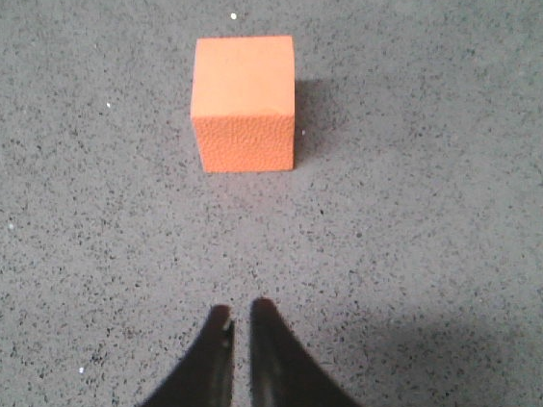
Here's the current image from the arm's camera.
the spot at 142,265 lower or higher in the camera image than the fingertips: higher
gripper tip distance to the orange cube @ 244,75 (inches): 7.8
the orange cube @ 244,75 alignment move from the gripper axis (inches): 0.1 left, then 1.8 up
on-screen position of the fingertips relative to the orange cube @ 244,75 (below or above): below
